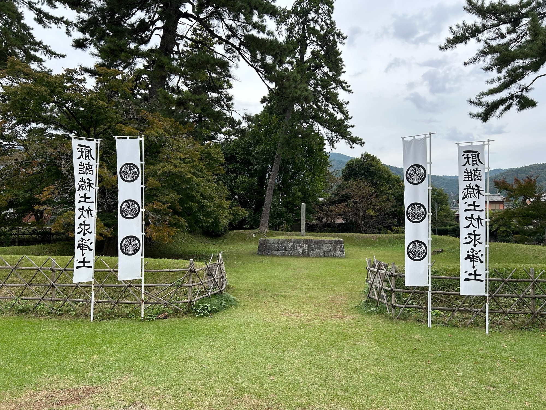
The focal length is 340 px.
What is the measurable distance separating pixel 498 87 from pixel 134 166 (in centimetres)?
1316

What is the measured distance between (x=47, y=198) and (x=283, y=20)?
15.7 metres

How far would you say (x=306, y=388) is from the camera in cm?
418

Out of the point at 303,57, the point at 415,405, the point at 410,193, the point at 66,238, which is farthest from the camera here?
the point at 303,57

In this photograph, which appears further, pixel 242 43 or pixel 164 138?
pixel 242 43

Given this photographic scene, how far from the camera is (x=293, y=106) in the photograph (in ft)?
80.5

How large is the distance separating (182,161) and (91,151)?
570 cm

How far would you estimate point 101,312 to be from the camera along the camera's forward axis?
23.3 ft

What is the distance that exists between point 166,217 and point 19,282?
16.1 ft

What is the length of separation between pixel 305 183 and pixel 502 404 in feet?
84.1

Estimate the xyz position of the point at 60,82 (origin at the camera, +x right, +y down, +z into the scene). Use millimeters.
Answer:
(-6637, -3832, 10758)

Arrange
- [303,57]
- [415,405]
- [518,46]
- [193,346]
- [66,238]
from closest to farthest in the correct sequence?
1. [415,405]
2. [193,346]
3. [518,46]
4. [66,238]
5. [303,57]

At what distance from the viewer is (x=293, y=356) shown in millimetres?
5117

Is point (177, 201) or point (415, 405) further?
point (177, 201)

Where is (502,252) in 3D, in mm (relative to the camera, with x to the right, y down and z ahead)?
(10008, 2075, 15008)

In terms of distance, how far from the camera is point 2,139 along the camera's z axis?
40.0 feet

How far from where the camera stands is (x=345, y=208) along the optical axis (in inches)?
1183

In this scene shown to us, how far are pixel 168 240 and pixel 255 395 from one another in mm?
9027

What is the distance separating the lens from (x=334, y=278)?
11.4 metres

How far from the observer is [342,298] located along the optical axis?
343 inches

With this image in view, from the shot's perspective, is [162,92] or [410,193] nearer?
[410,193]

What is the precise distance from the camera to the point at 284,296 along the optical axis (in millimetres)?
8945

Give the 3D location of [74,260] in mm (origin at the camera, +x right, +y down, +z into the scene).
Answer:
(-3898, 1096, 6762)
